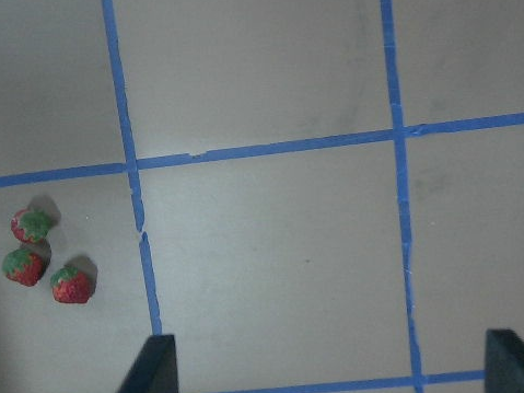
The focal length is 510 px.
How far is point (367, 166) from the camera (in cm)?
45.4
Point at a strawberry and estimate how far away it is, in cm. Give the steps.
Location: (23, 268)
Opposite edges: (5, 256), (41, 277)
Apparent span = sqrt((41 - 5)**2 + (277 - 256)**2) = 42 px
Physical span ~ 3.7 cm
Distance = focal length * physical span / apparent span = 510 * 3.7 / 42 = 44.9 cm
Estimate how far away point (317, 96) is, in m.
0.447
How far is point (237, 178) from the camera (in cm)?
46.1
